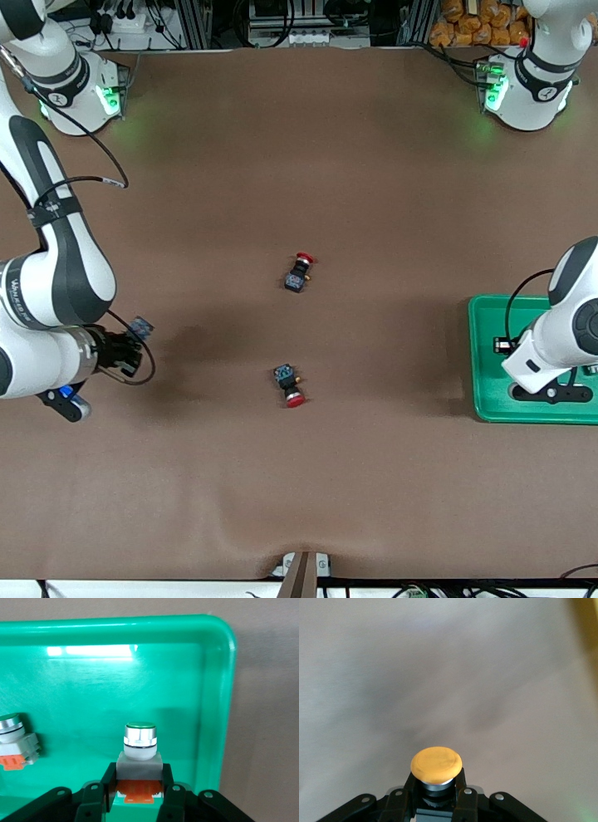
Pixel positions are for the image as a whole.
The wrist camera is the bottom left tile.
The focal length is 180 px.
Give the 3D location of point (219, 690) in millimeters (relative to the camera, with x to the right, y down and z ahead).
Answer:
(63, -20, 168)

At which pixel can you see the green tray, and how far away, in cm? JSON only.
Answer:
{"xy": [140, 668], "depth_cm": 18.7}

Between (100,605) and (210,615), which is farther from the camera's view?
(100,605)

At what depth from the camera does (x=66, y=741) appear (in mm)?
226

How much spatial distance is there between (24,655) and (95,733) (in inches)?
4.52

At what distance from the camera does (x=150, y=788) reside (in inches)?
5.54

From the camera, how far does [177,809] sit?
89 millimetres

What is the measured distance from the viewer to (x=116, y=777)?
14.1cm

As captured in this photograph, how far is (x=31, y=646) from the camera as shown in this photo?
191mm

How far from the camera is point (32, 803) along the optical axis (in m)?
0.099

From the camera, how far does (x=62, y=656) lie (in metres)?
0.191

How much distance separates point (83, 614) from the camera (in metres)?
0.177

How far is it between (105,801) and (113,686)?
4.57 inches

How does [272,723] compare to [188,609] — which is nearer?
[188,609]

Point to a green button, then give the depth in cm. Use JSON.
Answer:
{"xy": [139, 742], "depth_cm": 13.8}

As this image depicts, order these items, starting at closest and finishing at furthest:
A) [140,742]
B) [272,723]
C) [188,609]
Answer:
1. [140,742]
2. [188,609]
3. [272,723]

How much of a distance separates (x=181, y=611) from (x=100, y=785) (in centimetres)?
16.2

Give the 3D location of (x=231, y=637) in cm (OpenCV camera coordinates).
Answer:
(6.6, -6.0, 14.6)

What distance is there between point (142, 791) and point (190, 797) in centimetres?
4.1
